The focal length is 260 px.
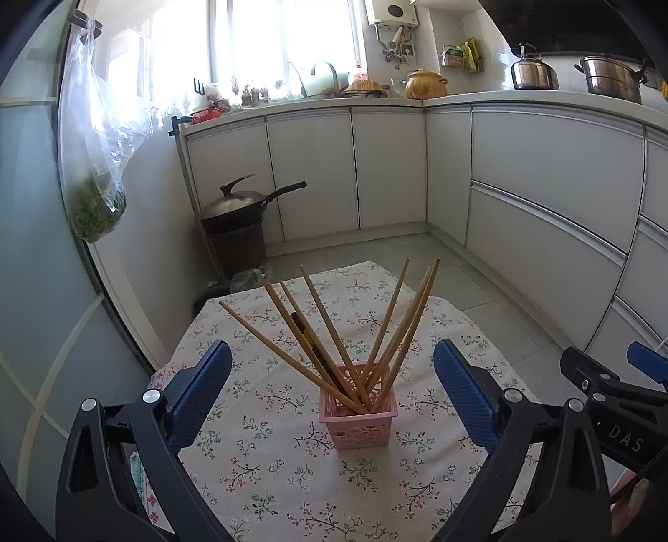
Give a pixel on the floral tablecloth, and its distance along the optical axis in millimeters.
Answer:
(267, 471), 245 millimeters

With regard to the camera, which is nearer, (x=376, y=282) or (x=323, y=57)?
(x=376, y=282)

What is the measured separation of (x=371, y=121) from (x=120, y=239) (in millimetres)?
1147

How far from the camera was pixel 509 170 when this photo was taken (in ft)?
2.249

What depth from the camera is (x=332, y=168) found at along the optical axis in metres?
1.178

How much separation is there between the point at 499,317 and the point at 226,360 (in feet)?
3.114

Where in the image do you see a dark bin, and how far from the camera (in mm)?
(239, 249), 1002 mm

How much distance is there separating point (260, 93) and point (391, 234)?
1.295 m

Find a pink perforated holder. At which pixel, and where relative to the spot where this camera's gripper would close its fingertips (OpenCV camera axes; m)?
(358, 421), offset (0.024, 0.112, 0.092)

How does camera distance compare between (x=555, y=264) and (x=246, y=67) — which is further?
(x=246, y=67)

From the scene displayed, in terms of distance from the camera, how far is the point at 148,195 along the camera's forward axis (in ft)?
2.150

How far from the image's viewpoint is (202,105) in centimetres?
118.0

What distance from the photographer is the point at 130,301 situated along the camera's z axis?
0.394 meters

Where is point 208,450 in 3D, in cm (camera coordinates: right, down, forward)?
(-17.7, 25.1, 26.5)

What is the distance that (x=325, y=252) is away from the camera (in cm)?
136.2

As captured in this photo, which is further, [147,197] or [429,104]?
[429,104]

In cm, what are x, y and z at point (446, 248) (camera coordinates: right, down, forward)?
(59.6, -12.8, 127.9)

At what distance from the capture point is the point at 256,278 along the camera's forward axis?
84.8 centimetres

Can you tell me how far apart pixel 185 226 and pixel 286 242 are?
54.0cm

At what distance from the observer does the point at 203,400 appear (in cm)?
7.4
